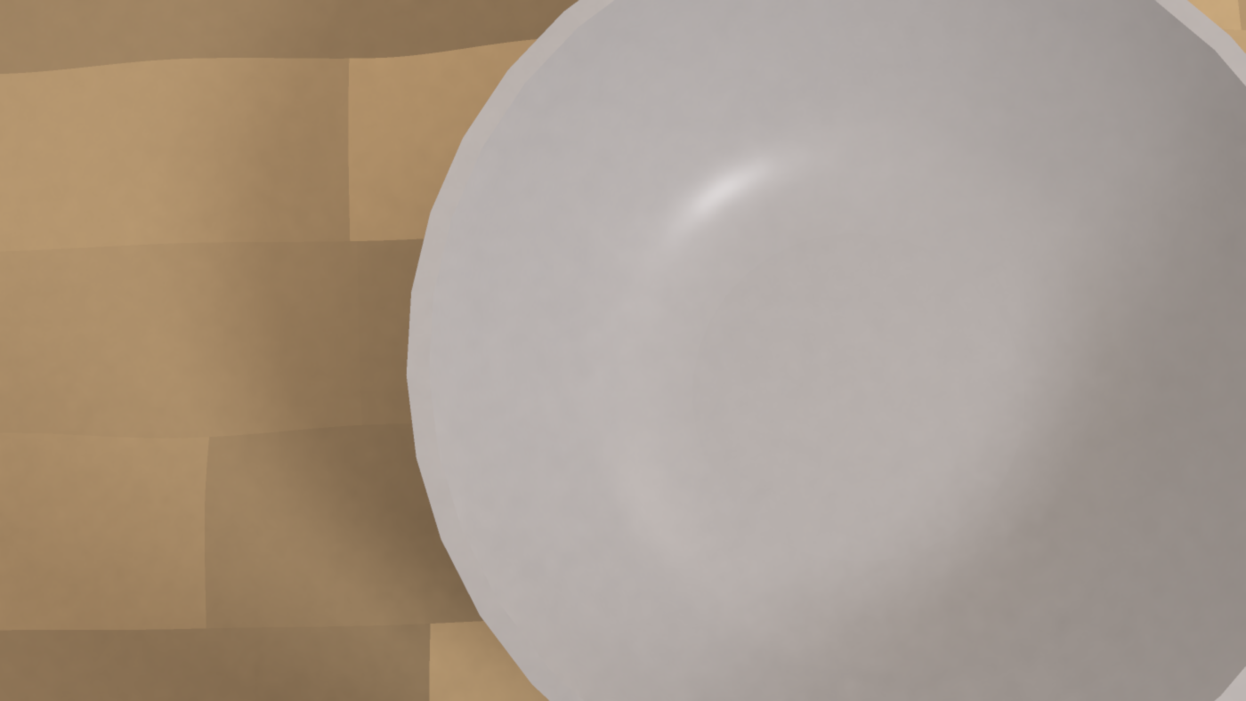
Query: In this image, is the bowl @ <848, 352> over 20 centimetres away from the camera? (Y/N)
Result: Y
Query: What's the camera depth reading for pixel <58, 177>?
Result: 32.5 centimetres
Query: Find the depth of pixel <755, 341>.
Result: 31.6 centimetres
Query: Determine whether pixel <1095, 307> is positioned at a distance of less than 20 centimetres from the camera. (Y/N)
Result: N
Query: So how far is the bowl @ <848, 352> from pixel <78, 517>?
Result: 12.1 centimetres
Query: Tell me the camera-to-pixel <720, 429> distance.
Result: 31.3 centimetres
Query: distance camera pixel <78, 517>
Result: 31.6 centimetres
